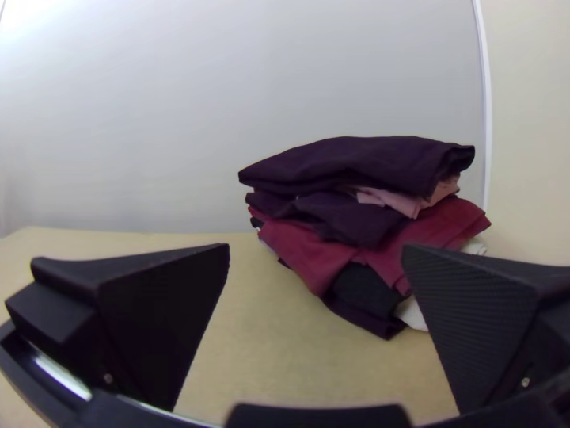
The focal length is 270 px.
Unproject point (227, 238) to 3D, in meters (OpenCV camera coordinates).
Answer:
(-0.118, 0.052, 0.550)

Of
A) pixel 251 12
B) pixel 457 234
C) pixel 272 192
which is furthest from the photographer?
pixel 251 12

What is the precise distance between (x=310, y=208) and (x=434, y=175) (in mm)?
142

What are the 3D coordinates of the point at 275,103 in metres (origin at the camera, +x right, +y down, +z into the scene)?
(-0.026, -0.242, 0.568)

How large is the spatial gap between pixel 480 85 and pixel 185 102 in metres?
0.771

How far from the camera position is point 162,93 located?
0.561 metres

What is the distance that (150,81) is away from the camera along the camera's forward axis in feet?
1.805

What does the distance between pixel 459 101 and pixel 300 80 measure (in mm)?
418

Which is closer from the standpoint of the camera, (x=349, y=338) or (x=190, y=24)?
(x=349, y=338)

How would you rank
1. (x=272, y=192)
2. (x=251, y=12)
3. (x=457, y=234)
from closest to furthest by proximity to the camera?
1. (x=457, y=234)
2. (x=272, y=192)
3. (x=251, y=12)

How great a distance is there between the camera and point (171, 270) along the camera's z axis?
70 millimetres

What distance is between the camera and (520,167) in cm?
46.3

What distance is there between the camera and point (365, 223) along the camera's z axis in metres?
0.264

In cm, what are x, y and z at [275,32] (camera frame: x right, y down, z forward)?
(-3.2, -40.2, 51.4)

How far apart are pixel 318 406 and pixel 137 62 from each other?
2.458 ft

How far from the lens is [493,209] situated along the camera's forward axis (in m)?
0.598

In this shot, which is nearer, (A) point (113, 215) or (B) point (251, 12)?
(B) point (251, 12)

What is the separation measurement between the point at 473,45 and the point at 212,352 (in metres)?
0.864

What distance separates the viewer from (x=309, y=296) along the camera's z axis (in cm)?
34.4

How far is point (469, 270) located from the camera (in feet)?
0.188

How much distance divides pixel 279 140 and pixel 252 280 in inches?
12.96

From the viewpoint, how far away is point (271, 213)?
39.7 centimetres

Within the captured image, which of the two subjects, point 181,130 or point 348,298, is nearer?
point 348,298
